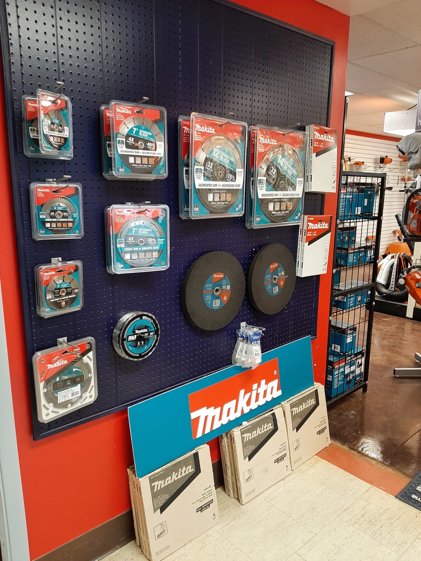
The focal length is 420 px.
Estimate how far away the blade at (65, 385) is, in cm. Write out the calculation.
Edge pixels: (60, 338), (60, 417)
True size ≈ 27.8 cm
Size in pixels = 417 - 338 = 79 px
Depth = focal length * true size / size in pixels = 420 * 27.8 / 79 = 147.8 cm
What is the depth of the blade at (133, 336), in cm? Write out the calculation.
Edge pixels: (136, 311), (136, 361)
True size ≈ 19.2 cm
Size in pixels = 361 - 311 = 50 px
Depth = focal length * true size / size in pixels = 420 * 19.2 / 50 = 161.3 cm
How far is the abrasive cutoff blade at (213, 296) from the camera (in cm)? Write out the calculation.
Edge pixels: (213, 251), (213, 331)
True size ≈ 35.1 cm
Size in pixels = 331 - 251 = 80 px
Depth = focal length * true size / size in pixels = 420 * 35.1 / 80 = 184.3 cm
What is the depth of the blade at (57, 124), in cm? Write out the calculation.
Edge pixels: (54, 92), (57, 158)
True size ≈ 19.2 cm
Size in pixels = sqrt((57 - 54)^2 + (158 - 92)^2) = 66 px
Depth = focal length * true size / size in pixels = 420 * 19.2 / 66 = 122.2 cm
